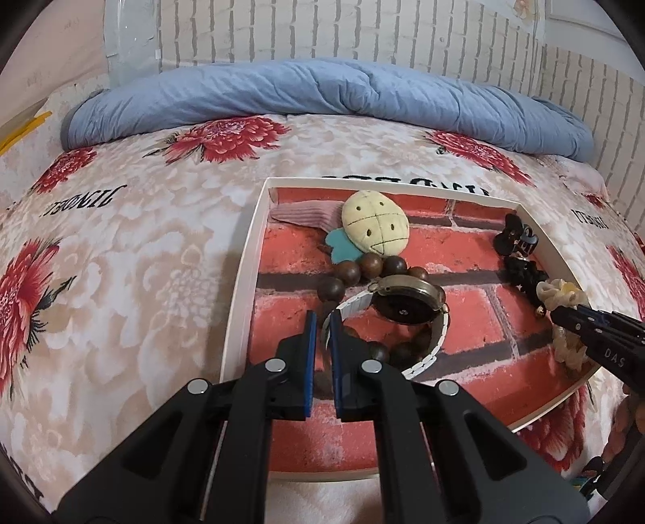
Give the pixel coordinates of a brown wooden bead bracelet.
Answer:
(373, 264)

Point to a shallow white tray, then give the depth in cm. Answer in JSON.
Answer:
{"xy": [242, 290], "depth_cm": 14.8}

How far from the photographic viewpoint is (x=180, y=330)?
0.14 m

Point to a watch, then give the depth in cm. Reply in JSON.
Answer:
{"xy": [403, 302], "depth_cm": 13.5}

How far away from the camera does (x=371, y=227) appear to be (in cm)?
18.5

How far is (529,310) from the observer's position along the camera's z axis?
0.570 ft

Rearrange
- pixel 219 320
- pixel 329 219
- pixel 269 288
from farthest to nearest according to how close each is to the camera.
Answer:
pixel 329 219 > pixel 269 288 > pixel 219 320

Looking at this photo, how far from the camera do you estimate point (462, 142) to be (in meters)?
0.51

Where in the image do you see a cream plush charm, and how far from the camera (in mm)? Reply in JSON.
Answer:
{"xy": [375, 228], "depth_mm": 185}

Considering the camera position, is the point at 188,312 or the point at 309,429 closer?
the point at 309,429

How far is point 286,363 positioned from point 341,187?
0.20 m

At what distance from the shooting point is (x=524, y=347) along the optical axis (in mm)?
148

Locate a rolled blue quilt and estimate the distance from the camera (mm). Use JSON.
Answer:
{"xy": [323, 93], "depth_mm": 501}

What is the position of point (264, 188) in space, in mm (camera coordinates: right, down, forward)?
(-54, -62, 220)

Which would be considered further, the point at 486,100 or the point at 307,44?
the point at 307,44

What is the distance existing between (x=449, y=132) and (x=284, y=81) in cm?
45.6

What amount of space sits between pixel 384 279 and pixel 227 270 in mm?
120

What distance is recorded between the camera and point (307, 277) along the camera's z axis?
0.621 ft

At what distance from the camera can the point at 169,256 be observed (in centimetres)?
19.2

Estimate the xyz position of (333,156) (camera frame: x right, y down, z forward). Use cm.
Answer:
(1.6, -15.0, 35.5)

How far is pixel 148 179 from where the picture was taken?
298 mm

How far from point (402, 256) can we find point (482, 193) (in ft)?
0.76
